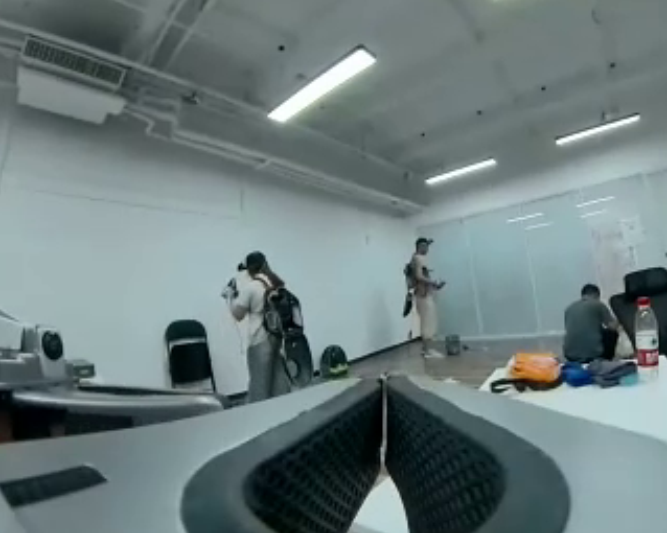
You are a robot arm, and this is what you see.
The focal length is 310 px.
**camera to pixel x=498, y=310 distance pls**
5.11 m.

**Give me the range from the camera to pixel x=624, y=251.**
3.61 m.

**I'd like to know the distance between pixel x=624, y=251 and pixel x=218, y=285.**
5.74 m.

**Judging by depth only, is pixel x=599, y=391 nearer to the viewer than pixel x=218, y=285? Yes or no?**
Yes.

